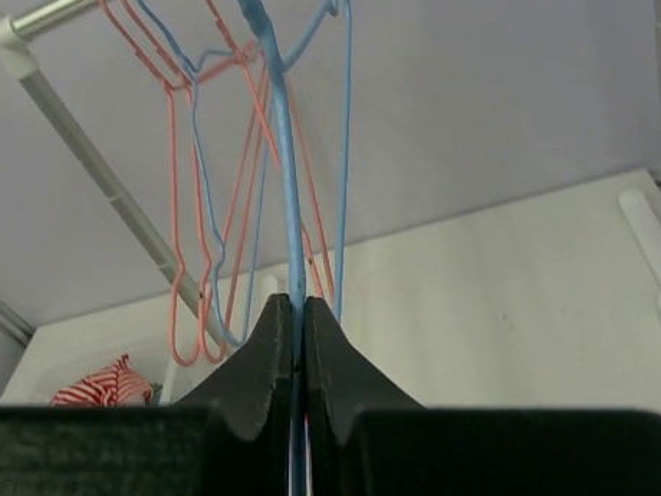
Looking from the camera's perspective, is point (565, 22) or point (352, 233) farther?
point (352, 233)

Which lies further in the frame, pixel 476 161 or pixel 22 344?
pixel 22 344

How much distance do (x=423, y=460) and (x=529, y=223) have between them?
2.648 ft

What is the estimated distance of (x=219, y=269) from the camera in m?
0.949

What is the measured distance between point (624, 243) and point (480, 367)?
242 mm

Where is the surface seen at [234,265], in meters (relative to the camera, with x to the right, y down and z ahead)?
(-0.162, 0.029, 0.949)

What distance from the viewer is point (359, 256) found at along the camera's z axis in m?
0.881

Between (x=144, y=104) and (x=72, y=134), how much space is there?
264mm

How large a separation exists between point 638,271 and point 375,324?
0.325 m

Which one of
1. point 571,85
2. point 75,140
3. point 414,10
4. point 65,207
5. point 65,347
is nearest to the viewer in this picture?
point 75,140

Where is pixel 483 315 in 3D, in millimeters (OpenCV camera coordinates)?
(190, 84, 713)

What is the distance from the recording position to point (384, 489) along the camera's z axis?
0.032 m

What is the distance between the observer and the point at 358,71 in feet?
2.293

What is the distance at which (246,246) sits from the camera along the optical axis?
0.918m

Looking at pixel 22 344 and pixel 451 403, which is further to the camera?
pixel 22 344

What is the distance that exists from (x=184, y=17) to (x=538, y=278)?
1.774 ft

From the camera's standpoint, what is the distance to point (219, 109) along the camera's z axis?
29.25 inches

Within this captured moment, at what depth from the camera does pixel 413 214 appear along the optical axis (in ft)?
2.831

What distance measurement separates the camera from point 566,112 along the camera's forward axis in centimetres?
73.3

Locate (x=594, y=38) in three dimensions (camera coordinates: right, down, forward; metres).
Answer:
(0.309, -0.246, 0.662)

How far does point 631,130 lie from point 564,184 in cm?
11.1

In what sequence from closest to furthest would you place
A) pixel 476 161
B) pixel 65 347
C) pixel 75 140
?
pixel 75 140, pixel 476 161, pixel 65 347

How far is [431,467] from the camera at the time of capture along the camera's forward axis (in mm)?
32
